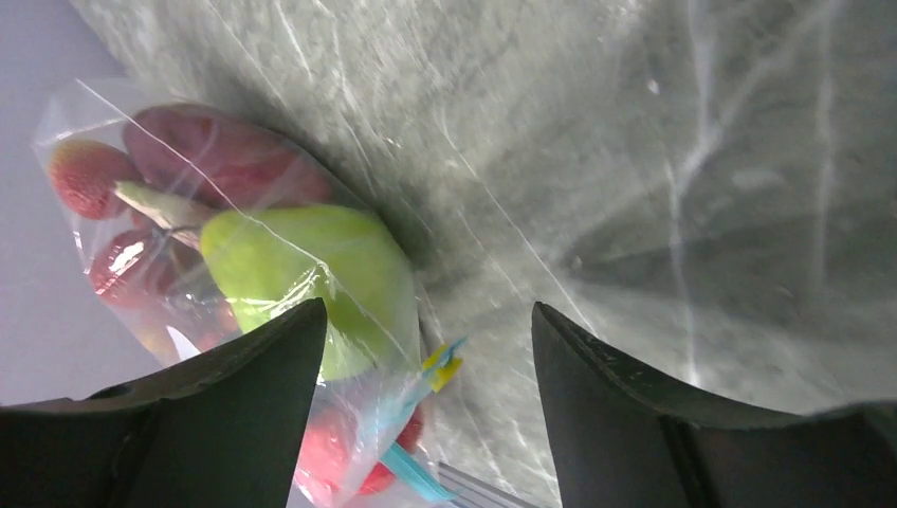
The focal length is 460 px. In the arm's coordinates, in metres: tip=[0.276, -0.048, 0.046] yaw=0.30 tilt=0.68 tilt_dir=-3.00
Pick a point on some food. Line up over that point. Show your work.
Food: pixel (88, 164)
Where the gripper would land: (497, 245)
Error right in the picture: about -0.180 m
Error up in the picture: about -0.002 m
Picture right, in the arm's axes = (cos(yaw), sin(yaw)) = (cos(0.30), sin(0.30)) = (0.955, 0.296)
Picture up, in the arm's axes = (-sin(yaw), cos(yaw)) = (-0.296, 0.955)
Move = error right * picture right + error up * picture up = -0.180 * (0.955, 0.296) + (-0.002) * (-0.296, 0.955) = (-0.171, -0.055) m
New position = tip + move = (0.276, -0.048) + (-0.171, -0.055) = (0.105, -0.103) m
Length of the move = sqrt((-0.171)^2 + (-0.055)^2) = 0.180 m
Lined up to begin with (within 0.02 m)? 0.180 >= 0.02, so no
